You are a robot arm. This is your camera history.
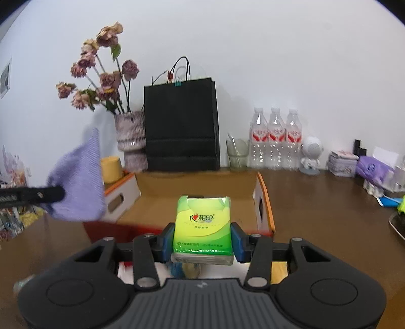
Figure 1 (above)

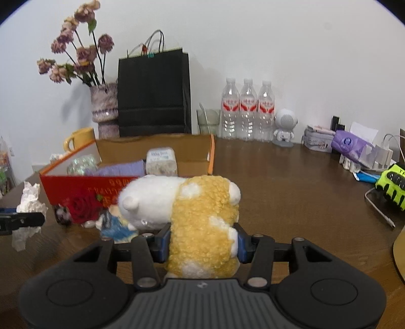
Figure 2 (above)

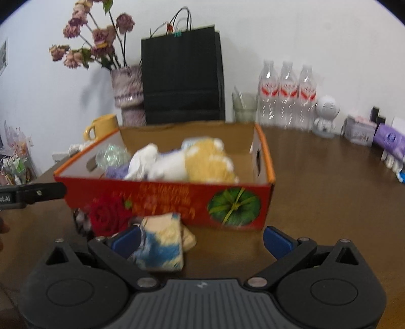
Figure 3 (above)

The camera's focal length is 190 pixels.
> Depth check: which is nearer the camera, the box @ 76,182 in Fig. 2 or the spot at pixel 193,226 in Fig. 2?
the spot at pixel 193,226 in Fig. 2
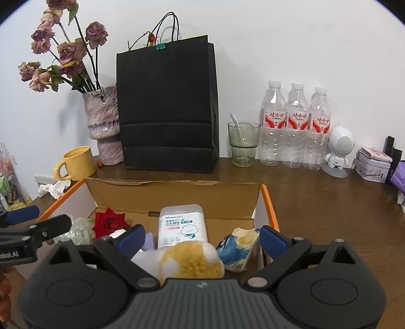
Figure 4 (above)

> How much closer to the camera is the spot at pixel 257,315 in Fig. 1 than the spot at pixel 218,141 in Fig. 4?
463 millimeters
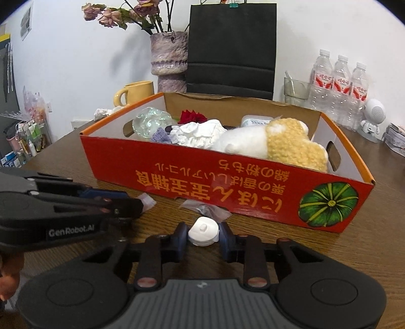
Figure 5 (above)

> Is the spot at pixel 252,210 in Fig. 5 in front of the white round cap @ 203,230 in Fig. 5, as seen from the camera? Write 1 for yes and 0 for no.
0
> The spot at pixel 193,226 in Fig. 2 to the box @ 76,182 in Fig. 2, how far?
250 millimeters
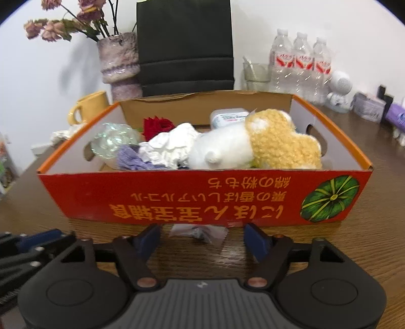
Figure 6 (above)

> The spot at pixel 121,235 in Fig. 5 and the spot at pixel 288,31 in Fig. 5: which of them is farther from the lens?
the spot at pixel 288,31 in Fig. 5
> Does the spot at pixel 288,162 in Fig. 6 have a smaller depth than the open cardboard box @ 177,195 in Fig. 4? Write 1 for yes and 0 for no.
1
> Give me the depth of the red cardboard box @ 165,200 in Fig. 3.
216 millimeters
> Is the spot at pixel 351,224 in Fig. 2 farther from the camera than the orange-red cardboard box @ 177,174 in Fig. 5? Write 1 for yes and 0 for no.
1
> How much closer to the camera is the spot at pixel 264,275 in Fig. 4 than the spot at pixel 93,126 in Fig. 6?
182 millimeters
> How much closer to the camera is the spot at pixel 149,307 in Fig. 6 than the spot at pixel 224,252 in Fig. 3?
158 millimeters
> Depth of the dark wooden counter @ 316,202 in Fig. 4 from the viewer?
337 millimeters
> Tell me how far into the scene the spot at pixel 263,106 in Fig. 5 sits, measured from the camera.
317 millimeters
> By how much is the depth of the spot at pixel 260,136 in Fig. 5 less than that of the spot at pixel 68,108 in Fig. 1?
602 millimeters
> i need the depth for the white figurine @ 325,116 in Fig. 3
482 millimeters
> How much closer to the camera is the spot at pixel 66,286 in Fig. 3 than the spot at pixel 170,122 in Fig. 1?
568 millimeters
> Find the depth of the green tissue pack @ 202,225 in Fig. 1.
126 millimeters
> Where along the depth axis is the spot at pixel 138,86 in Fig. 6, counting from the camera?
509 millimeters
